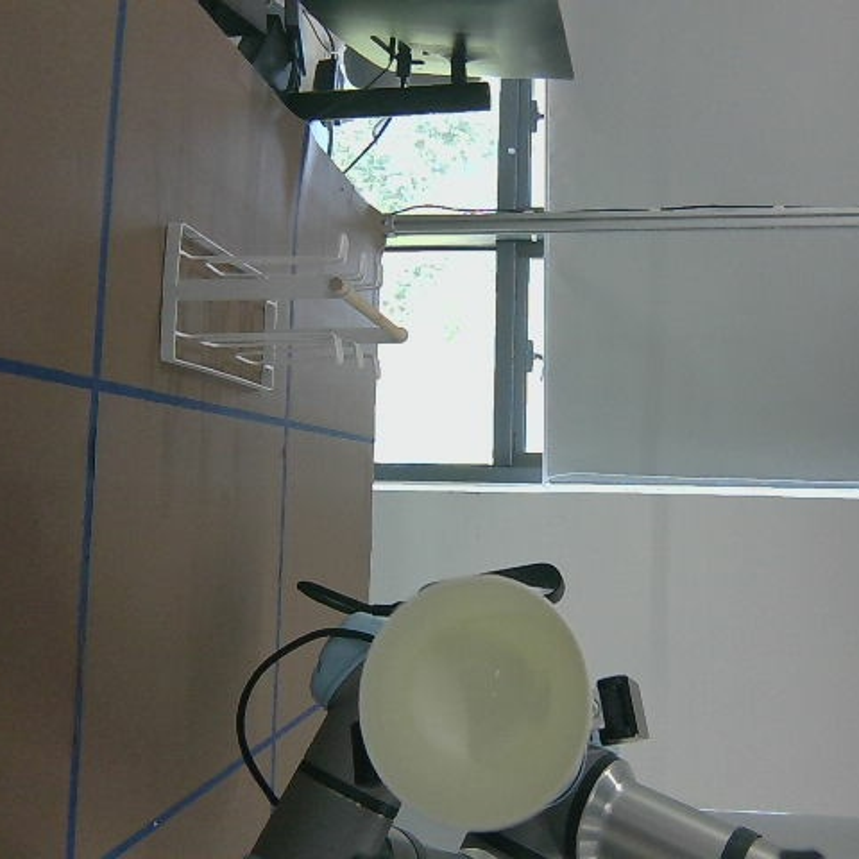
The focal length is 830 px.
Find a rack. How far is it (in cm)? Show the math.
Pixel: (208, 290)
Edges: (163, 302), (386, 316)
Span in the image = √((386 - 163)² + (316 - 302)²) = 223 px
Physical span ≈ 21.5 cm
Distance = focal length × physical span / span in the image = 830 × 21.5 / 223 = 80.0 cm
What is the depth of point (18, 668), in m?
0.59
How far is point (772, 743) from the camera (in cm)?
244.7
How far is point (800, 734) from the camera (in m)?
2.44
